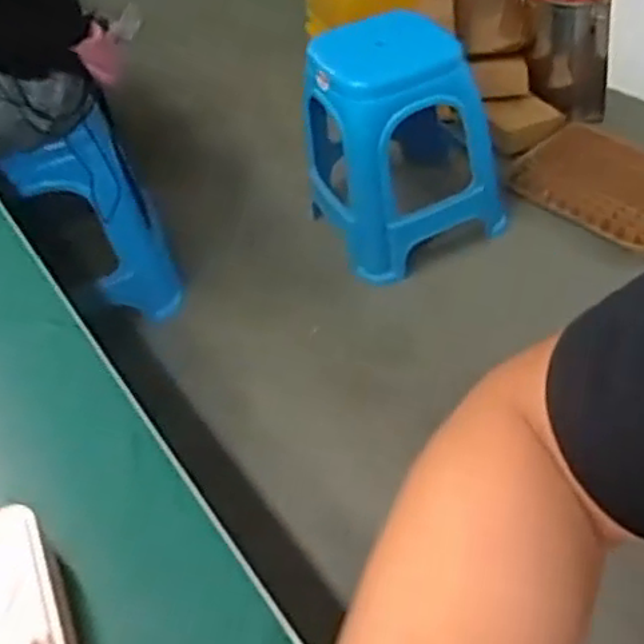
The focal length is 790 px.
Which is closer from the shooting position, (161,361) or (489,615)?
(489,615)

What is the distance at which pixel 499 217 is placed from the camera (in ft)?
5.572

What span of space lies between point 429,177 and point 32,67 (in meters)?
1.014

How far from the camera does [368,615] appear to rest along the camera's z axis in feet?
1.024

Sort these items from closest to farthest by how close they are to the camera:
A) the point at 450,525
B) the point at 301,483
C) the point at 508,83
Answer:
the point at 450,525 < the point at 301,483 < the point at 508,83

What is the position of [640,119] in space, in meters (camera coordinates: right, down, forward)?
(0.869, -0.545, 2.017)

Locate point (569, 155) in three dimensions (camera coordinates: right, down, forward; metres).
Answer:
(0.595, -0.396, 1.808)

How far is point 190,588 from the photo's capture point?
0.524 m

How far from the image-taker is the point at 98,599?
0.528 m

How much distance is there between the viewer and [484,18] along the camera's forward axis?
2.054m

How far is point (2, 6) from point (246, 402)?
0.797 meters

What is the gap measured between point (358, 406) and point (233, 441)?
22.7 cm

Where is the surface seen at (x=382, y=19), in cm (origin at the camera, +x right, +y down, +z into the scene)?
(12.9, -63.9, 158.0)

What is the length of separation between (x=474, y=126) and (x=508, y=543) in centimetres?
136.4

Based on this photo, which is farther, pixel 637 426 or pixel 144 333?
pixel 144 333

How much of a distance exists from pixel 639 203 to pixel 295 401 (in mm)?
871

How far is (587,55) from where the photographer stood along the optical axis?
77.22 inches

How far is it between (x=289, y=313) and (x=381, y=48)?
1.844 ft

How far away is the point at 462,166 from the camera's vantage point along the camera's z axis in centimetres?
198.4

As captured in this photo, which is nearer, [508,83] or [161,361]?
[161,361]

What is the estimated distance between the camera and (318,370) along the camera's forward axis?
1.534 metres

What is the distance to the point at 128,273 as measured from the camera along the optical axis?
1644 mm

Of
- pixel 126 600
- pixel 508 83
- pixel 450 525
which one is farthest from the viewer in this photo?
pixel 508 83
